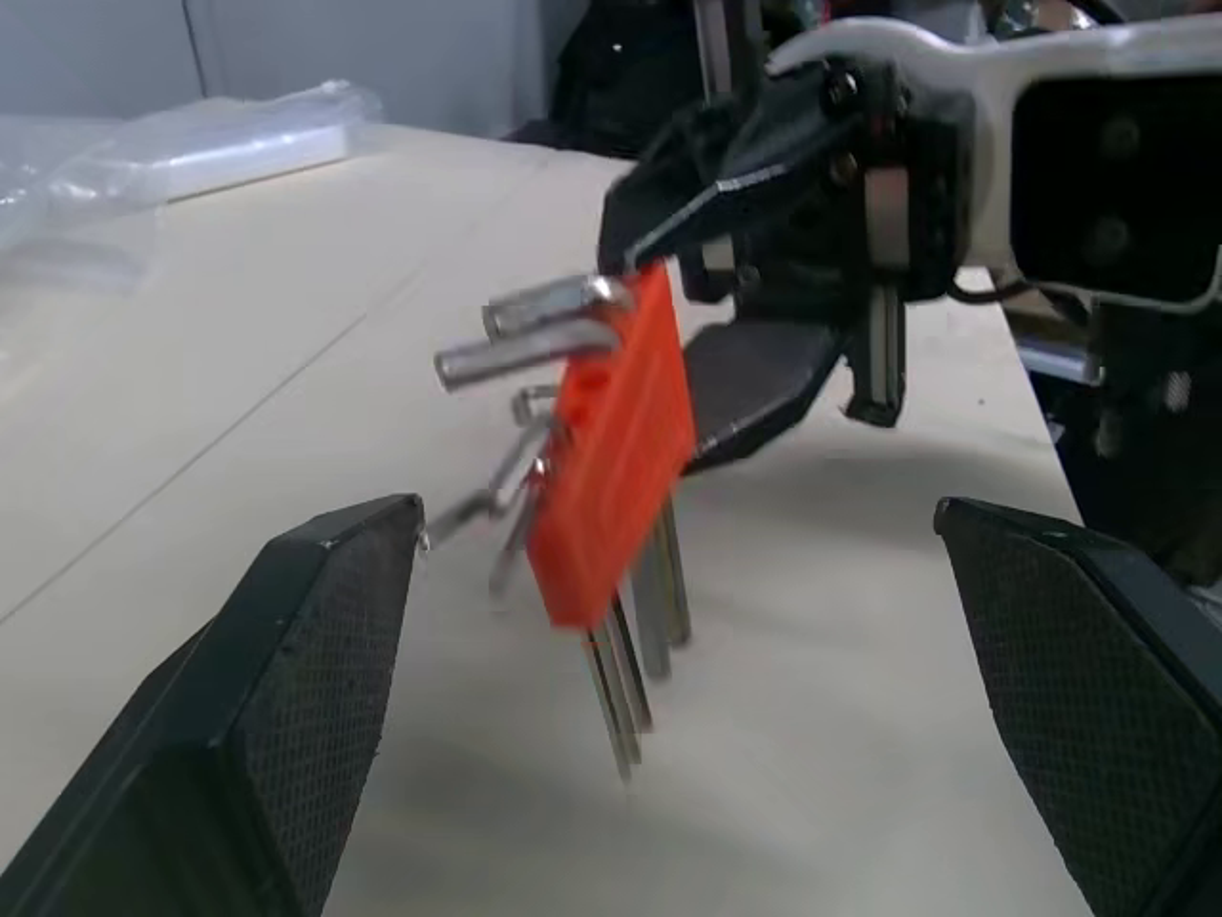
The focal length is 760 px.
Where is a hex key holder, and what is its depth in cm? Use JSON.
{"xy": [617, 449], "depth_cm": 9.6}
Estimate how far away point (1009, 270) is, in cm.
15.0
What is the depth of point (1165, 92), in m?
0.123
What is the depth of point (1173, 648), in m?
0.062
